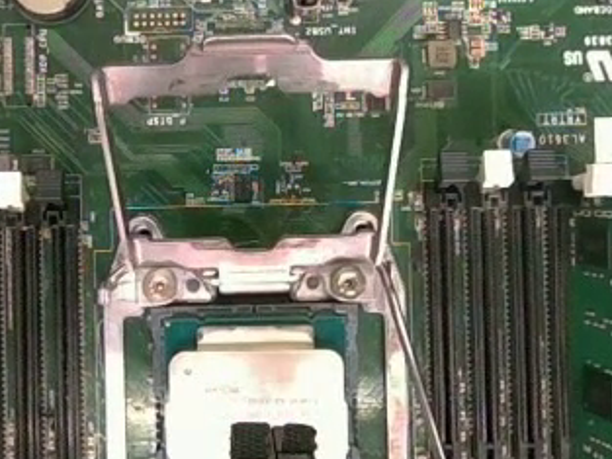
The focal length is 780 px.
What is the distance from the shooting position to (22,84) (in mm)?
191

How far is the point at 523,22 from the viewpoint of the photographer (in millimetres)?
200

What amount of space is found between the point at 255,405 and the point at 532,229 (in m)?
0.081

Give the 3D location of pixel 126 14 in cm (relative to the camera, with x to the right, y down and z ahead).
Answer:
(-4.6, -5.5, 19.2)

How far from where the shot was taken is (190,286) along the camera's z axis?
19.1 centimetres

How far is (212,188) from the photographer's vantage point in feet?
0.643

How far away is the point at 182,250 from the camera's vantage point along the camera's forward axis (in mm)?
191

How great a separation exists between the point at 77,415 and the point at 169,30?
100 millimetres

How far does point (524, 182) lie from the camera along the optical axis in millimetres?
192

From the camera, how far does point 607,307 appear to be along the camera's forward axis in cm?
18.5

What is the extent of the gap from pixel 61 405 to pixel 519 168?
12.7cm

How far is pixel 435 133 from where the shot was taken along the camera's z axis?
20.0 centimetres

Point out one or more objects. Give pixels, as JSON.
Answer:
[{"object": "cpu cover", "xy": [255, 81]}]

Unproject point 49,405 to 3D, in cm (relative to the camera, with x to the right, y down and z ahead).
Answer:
(-6.5, 4.4, 19.5)

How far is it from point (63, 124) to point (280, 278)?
6.7 cm
